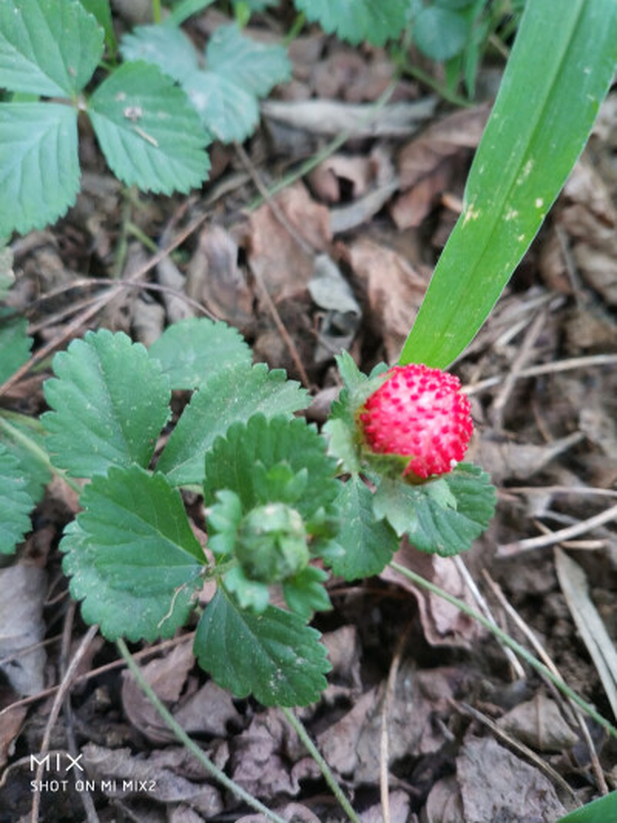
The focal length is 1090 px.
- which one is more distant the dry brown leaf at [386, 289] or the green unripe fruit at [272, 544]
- The dry brown leaf.
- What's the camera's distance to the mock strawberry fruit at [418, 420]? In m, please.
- 0.12 metres.
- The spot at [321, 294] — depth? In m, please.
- 0.17 metres.
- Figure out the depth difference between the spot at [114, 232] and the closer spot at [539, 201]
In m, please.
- 0.03 metres.
